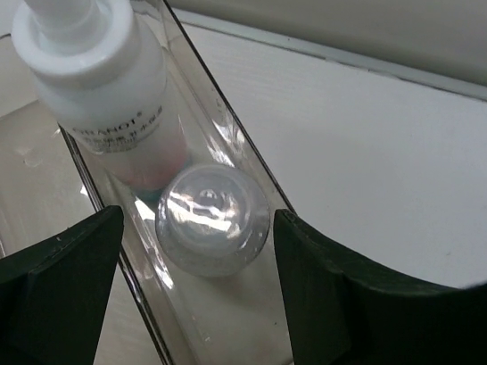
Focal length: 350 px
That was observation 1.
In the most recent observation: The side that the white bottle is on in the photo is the left.
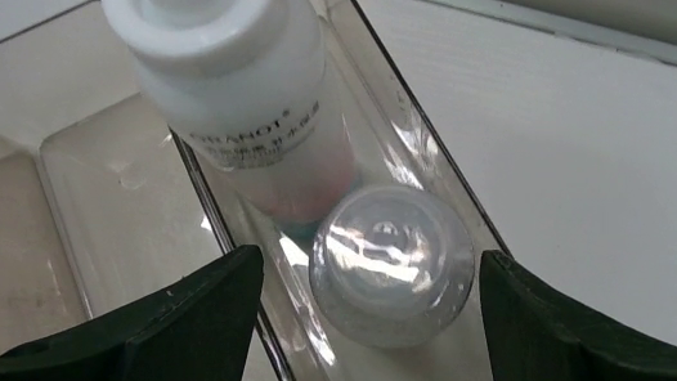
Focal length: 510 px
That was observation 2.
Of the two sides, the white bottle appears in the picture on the left.
